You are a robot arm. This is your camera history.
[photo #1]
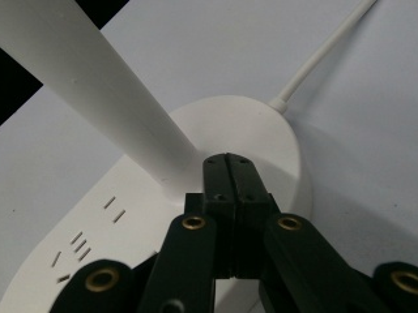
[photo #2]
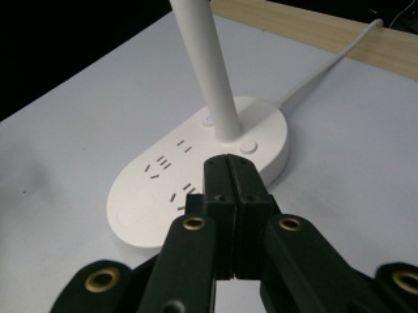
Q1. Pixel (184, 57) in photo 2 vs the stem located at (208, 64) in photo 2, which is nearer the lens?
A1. the stem located at (208, 64) in photo 2

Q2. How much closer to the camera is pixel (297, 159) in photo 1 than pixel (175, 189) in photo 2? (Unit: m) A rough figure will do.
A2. 0.12 m

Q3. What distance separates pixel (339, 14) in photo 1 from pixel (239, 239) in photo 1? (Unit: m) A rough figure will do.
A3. 0.18 m

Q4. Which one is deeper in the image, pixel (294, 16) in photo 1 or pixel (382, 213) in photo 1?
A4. pixel (294, 16) in photo 1

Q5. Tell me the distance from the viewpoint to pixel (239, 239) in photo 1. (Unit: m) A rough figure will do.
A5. 0.08 m

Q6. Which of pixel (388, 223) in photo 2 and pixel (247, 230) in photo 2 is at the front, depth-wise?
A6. pixel (247, 230) in photo 2

